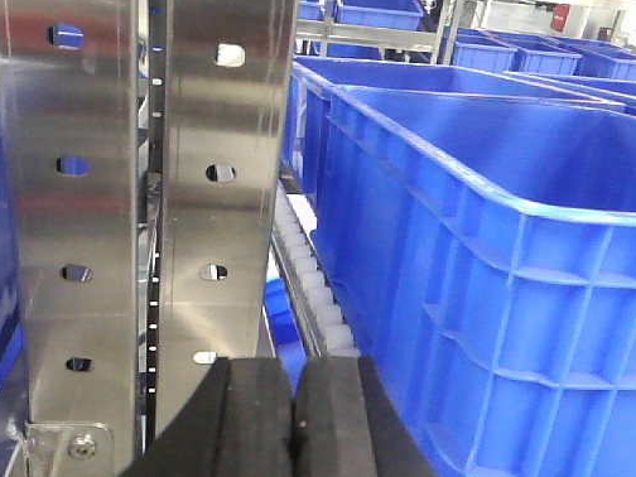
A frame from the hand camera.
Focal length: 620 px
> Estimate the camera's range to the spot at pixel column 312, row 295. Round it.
It's roughly 57 cm from the lens.
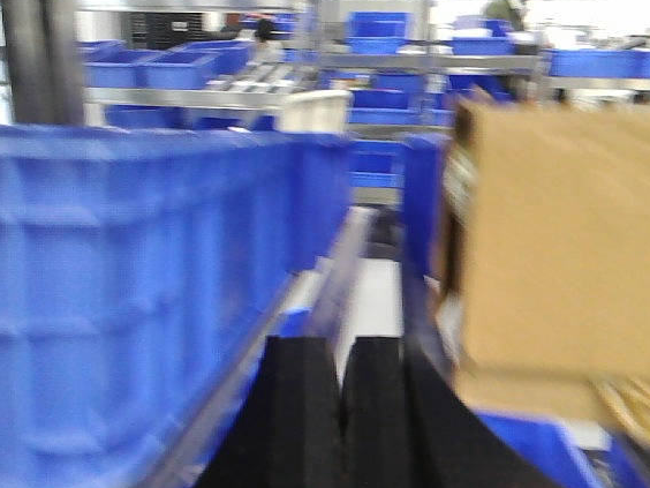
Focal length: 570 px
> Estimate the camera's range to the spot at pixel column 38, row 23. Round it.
It's roughly 85 cm from the lens.
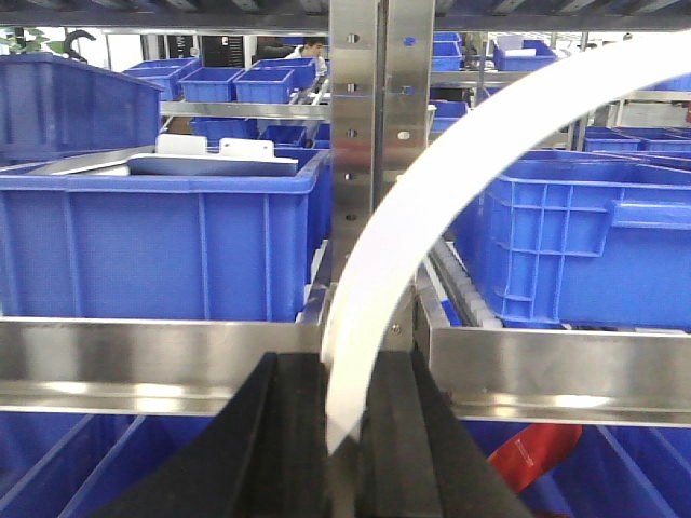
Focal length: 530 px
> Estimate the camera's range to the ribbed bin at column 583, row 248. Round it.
It's roughly 55 cm from the lens.
